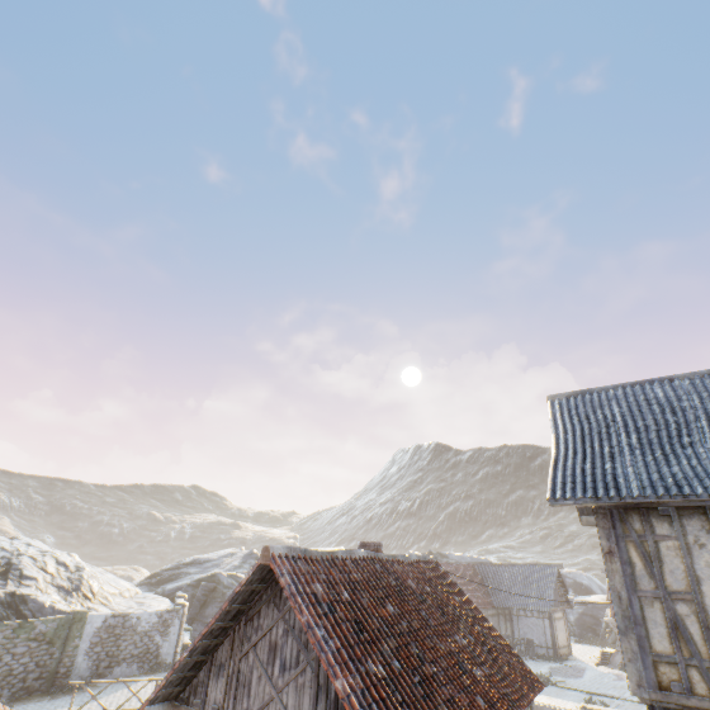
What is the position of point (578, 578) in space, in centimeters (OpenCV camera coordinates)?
(2718, 2722, 4746)

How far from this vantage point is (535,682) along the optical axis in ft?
33.6

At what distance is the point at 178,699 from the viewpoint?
833 centimetres

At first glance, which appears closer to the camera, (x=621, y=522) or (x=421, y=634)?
(x=621, y=522)

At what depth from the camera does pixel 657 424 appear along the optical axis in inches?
333

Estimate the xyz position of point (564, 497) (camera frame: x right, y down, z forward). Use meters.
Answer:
(4.04, 2.76, 7.57)

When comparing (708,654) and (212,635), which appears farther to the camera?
(212,635)

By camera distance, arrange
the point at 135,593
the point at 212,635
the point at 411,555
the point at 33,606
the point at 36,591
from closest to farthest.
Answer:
the point at 212,635 → the point at 411,555 → the point at 33,606 → the point at 36,591 → the point at 135,593

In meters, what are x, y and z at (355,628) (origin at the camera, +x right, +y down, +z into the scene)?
(0.03, 5.05, 7.36)

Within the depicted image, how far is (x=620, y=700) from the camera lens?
63.2ft

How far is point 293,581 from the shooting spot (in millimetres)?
7398

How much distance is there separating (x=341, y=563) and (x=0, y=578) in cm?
2731

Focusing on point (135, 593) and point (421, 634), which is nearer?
point (421, 634)

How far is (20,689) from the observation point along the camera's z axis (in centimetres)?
1825

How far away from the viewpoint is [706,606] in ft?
20.4

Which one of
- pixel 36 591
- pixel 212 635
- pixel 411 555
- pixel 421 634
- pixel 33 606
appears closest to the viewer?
pixel 212 635

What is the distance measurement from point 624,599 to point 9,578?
32.1 metres

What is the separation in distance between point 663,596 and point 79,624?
25140 mm

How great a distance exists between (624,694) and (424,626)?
2054 centimetres

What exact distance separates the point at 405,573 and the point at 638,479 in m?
6.36

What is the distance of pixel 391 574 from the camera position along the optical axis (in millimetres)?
10170

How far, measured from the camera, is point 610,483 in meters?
7.39

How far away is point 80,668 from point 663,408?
89.5 feet
